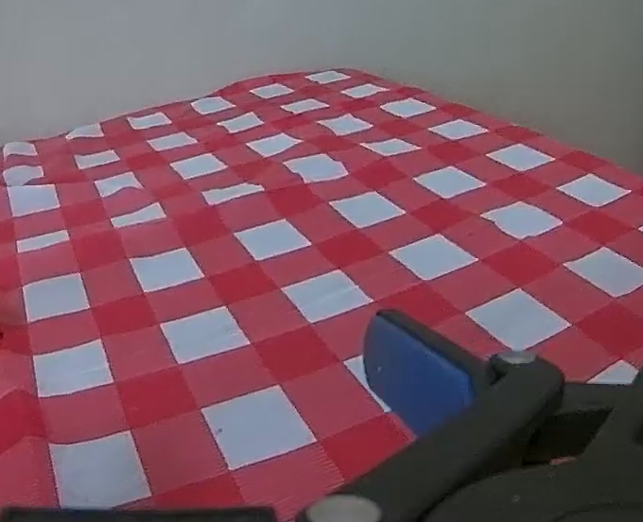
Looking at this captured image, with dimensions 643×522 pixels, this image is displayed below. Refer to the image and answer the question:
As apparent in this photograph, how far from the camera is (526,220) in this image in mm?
345

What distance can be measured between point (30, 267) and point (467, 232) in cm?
22.3

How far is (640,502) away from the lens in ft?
0.213

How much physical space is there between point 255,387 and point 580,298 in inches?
5.41

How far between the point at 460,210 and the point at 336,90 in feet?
0.825

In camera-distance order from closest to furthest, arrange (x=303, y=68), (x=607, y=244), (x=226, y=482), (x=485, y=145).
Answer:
1. (x=226, y=482)
2. (x=607, y=244)
3. (x=485, y=145)
4. (x=303, y=68)

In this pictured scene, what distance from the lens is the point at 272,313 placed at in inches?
11.80

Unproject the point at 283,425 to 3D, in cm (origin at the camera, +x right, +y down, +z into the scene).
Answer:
(-1.1, 5.6, 23.8)

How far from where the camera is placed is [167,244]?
360 mm

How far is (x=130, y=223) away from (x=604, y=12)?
2.263 feet

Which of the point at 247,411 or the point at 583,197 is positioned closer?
the point at 247,411

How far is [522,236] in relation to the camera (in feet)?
1.088

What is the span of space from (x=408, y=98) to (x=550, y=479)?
491 millimetres

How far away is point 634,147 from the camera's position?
0.917m

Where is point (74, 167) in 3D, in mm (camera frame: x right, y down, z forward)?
(-172, -64, 467)

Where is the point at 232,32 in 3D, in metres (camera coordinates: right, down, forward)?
(-0.076, -0.201, 0.597)

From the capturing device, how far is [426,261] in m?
0.324

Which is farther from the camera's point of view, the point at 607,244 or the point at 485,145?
the point at 485,145

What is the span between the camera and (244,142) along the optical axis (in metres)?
0.488

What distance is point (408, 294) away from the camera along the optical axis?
0.303 meters

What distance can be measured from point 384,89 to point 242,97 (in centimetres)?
12.2

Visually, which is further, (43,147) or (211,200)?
(43,147)

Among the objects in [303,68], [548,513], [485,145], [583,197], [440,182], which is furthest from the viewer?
[303,68]
